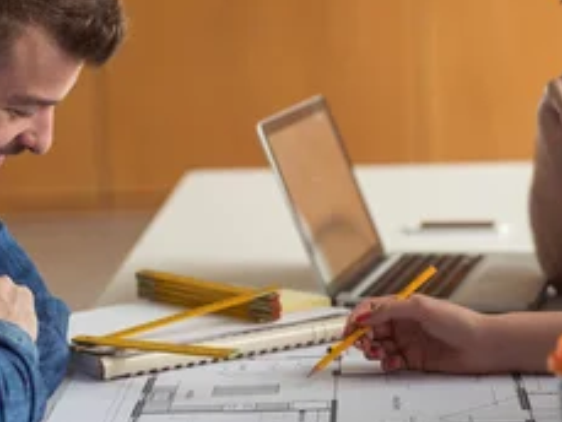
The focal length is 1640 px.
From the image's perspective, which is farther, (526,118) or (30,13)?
(526,118)

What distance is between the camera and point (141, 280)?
2034mm

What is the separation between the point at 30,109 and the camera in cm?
166

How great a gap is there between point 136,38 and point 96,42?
167 inches

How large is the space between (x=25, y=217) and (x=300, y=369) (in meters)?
4.44

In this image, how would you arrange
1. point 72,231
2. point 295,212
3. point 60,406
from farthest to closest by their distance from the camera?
1. point 72,231
2. point 295,212
3. point 60,406

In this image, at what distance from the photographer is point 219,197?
2.91 m

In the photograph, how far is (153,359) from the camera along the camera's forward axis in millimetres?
1644

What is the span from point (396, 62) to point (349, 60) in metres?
0.17

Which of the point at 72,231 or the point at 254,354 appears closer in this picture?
the point at 254,354

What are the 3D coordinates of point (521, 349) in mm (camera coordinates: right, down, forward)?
(230, 133, 1570)

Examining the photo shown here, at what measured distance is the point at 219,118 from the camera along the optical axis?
19.4ft

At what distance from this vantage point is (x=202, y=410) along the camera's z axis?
1.49 m

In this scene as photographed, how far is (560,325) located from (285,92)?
438 centimetres

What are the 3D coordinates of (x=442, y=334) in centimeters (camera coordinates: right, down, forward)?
(16, 12, 159)

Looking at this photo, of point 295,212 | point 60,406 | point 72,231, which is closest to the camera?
point 60,406

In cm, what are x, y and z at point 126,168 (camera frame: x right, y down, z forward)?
(-56, -16, 597)

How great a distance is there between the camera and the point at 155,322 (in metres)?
1.78

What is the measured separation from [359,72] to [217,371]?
14.1 feet

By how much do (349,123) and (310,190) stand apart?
368 cm

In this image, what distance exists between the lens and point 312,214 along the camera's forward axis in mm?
2170

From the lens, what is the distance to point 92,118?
594 centimetres

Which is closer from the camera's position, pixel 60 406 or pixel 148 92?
pixel 60 406
